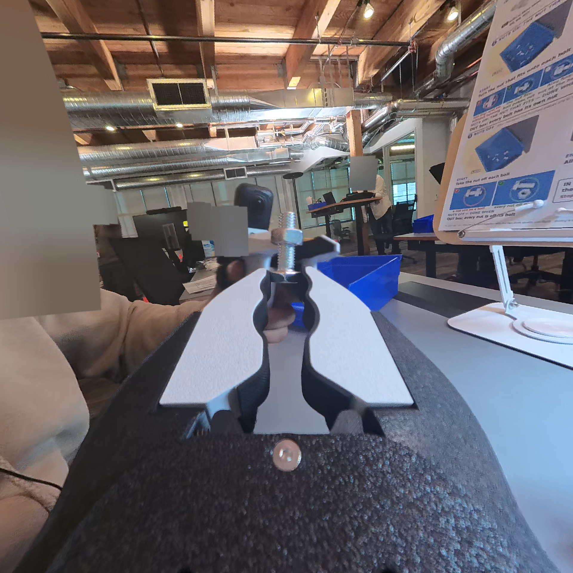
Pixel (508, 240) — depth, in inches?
Pixel (508, 240) sits about 13.4 inches away.

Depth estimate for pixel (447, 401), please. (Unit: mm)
64 millimetres or so.

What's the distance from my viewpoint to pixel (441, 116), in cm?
435.3 centimetres, roughly.

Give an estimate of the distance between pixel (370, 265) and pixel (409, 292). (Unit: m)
Around 0.121 metres.

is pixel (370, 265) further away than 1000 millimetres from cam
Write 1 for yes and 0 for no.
0

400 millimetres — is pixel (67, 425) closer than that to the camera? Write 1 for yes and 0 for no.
1

